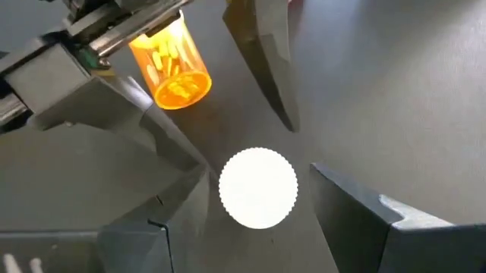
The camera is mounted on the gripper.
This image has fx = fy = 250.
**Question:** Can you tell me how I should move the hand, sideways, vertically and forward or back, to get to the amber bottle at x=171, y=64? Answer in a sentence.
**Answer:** 56 mm to the left, 43 mm up and 67 mm forward to get there.

